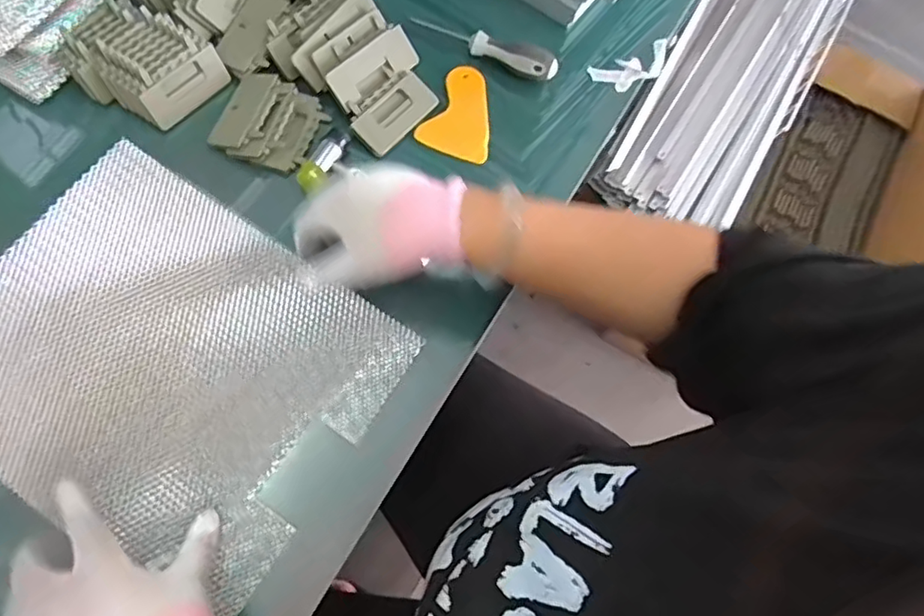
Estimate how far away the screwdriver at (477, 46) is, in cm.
59.7
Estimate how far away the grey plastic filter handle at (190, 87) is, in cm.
57.2
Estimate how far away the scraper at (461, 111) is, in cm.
59.0
